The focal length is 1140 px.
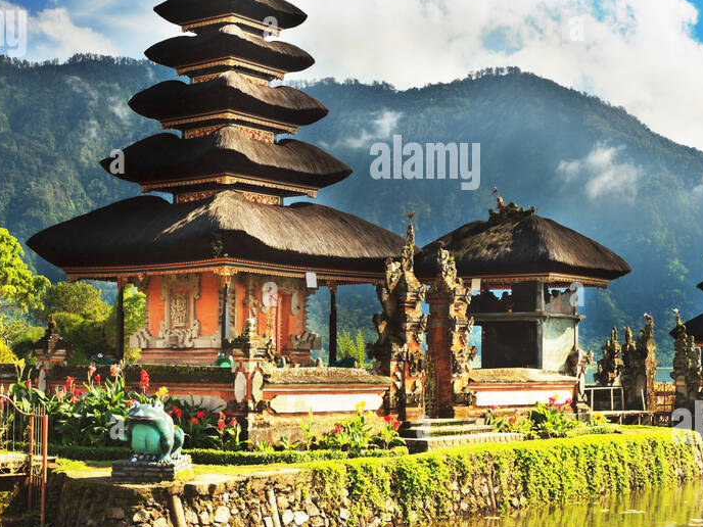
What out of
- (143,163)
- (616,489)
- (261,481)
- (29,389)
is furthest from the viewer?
(143,163)

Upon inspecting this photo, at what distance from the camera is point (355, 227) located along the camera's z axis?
3984 cm

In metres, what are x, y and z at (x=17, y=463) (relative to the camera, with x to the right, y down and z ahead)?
(-6.23, 3.73, 22.02)

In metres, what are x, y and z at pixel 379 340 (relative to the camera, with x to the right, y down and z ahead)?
(0.76, 2.05, 30.53)

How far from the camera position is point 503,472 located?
2785 cm

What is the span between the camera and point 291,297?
3868cm

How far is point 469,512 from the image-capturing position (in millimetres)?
26440

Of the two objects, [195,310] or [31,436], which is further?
[195,310]

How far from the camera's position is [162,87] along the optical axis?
135ft

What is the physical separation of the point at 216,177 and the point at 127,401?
519 inches

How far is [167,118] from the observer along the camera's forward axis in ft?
132

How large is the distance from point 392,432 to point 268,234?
9283 millimetres

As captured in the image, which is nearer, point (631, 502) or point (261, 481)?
point (261, 481)

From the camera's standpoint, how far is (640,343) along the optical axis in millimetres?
43099

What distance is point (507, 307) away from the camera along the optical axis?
1750 inches

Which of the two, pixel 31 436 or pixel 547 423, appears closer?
pixel 31 436

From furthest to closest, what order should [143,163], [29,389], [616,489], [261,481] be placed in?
[143,163]
[616,489]
[29,389]
[261,481]

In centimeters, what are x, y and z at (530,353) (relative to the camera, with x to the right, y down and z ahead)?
(687, 346, 4351)

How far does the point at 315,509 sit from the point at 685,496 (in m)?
14.2

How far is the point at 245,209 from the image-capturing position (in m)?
35.4

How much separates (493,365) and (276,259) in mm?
13117

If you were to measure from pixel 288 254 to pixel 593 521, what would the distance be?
1268cm

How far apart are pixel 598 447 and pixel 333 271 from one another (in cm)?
1068
